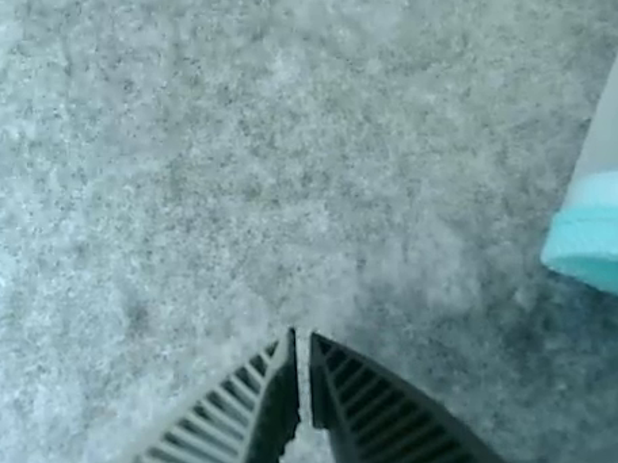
Question: So how far away from us is the point at (613, 4) in this picture? Report lengths in cm.
Answer: 15.1 centimeters.

Question: Find the depth of the point at (264, 103). Report lengths in cm.
Answer: 17.8 centimeters.

Question: At what distance from the camera does the point at (46, 211) appear? Report lengths in cm.
Answer: 19.4 centimeters.

